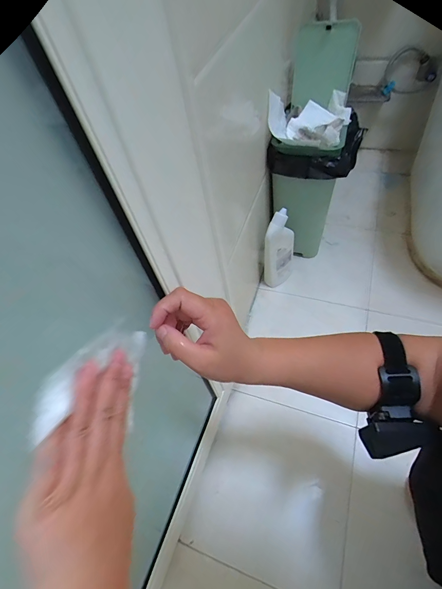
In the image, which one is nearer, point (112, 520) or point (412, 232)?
point (112, 520)

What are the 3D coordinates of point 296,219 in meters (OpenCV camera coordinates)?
(0.199, -0.196, 0.801)

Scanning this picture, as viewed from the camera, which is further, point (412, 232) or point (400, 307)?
point (412, 232)

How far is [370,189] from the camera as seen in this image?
1.035 m

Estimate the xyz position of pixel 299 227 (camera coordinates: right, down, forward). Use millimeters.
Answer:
(213, -181, 829)

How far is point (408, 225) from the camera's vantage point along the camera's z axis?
974 millimetres

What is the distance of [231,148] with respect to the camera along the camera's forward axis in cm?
68.2

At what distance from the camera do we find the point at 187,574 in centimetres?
53.3

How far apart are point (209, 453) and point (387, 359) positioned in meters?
0.463

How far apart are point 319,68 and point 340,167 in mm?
246

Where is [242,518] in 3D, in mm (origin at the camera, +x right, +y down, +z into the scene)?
(41, 423, 576)

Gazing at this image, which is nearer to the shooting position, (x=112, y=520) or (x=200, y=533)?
(x=112, y=520)

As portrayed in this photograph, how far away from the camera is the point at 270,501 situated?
0.585 meters

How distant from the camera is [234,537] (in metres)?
0.561

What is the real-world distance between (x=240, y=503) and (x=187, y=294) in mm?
519

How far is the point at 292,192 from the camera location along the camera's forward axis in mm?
717

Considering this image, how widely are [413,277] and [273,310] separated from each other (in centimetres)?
39.3

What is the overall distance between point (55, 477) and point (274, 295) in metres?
0.727

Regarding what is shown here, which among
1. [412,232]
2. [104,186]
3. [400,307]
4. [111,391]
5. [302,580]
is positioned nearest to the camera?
[104,186]

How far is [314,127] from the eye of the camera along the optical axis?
2.179ft

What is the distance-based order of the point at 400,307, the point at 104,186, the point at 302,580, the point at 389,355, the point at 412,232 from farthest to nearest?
the point at 412,232 → the point at 400,307 → the point at 302,580 → the point at 389,355 → the point at 104,186

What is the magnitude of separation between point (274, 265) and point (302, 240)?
0.136 metres

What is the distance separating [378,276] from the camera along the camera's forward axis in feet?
2.785
